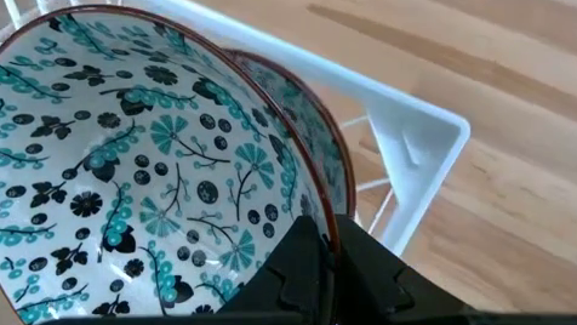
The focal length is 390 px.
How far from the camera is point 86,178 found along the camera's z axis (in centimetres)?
15.1

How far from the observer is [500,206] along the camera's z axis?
13.01 inches

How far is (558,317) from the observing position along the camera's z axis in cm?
3.5

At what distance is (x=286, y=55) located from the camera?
207 mm

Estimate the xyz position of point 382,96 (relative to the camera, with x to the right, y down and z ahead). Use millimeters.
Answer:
(46, -33, 195)

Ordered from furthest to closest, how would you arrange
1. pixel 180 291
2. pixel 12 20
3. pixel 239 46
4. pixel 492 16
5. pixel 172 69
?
pixel 492 16
pixel 12 20
pixel 239 46
pixel 180 291
pixel 172 69

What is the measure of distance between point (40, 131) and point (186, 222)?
0.199 feet

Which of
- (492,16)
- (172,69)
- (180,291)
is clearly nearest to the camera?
(172,69)

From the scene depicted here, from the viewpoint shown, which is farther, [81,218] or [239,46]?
[239,46]

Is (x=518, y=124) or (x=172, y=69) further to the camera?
(x=518, y=124)

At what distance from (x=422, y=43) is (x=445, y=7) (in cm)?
3.2

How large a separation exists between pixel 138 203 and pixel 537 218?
1.035 feet

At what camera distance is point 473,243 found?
1.120ft

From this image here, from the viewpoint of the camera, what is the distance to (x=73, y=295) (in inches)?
5.58

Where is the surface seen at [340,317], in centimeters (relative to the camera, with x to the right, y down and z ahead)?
(1.1, 3.4, 8.6)

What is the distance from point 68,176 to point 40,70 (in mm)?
42

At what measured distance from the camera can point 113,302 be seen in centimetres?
14.8

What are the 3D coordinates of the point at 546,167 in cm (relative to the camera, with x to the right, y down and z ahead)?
(20.8, 0.5, 31.6)

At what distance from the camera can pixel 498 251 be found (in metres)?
0.34

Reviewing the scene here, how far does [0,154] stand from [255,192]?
0.09m

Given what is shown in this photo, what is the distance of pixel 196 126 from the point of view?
0.14m

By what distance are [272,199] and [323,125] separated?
0.03m
